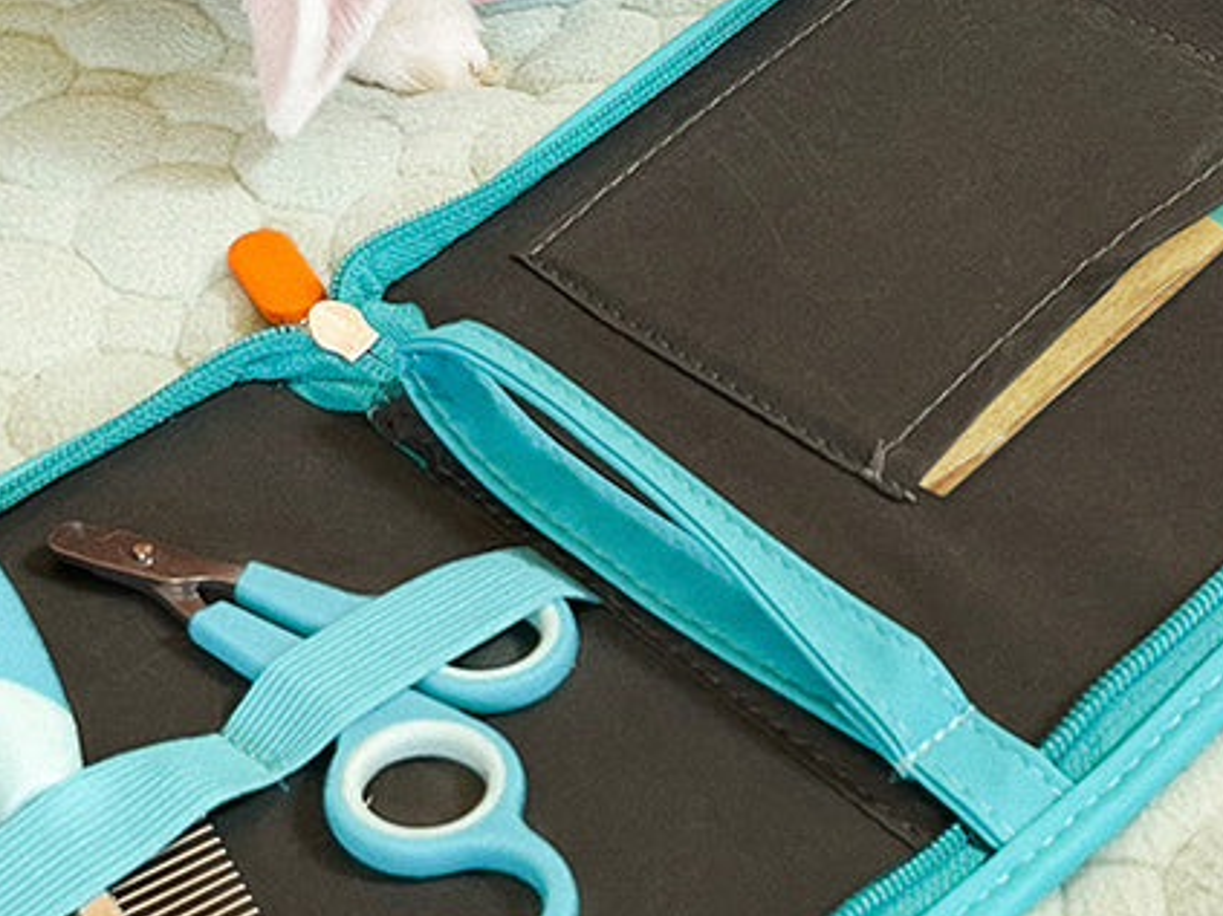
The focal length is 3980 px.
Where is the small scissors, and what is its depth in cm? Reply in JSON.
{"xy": [380, 735], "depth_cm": 80.5}
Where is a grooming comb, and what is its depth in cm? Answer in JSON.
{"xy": [30, 752], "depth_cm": 80.2}
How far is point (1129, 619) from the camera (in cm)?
84.3
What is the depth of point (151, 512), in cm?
88.3
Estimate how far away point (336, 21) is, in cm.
95.2
